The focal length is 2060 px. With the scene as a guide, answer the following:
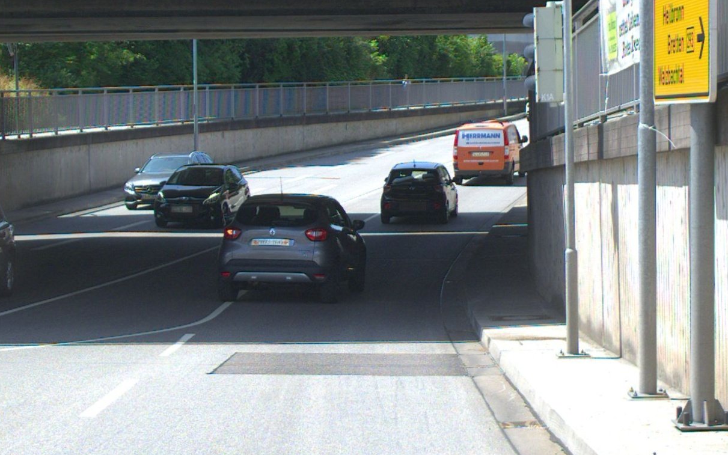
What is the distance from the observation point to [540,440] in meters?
14.5

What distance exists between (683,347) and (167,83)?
61.3 metres

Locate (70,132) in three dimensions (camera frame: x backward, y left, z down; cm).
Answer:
(-5915, 843, -271)

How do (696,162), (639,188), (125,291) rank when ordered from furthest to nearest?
(125,291) > (639,188) > (696,162)

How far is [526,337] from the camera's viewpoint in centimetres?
2211

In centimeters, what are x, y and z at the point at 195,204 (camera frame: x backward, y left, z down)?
(-4953, 406, -56)

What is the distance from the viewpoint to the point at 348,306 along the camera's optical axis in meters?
29.0

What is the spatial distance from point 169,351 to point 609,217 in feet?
16.0

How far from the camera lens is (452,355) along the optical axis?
21.7m

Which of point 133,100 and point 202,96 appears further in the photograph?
point 202,96

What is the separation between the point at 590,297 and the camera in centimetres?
2374

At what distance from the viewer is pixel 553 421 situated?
15679 millimetres

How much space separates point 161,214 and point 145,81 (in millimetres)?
23361

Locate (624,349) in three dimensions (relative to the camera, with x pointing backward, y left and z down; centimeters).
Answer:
(-2022, -256, 119)

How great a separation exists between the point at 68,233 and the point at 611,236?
92.2 ft

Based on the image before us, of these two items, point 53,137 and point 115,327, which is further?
point 53,137

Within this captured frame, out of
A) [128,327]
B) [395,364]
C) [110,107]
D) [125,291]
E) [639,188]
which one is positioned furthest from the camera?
[110,107]

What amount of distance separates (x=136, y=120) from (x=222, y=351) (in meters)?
43.1

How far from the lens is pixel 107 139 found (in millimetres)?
61499

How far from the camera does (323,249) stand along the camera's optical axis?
29.2m

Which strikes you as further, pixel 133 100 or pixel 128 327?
pixel 133 100

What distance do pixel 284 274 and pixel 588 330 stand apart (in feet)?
24.2

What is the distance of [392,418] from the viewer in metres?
15.8
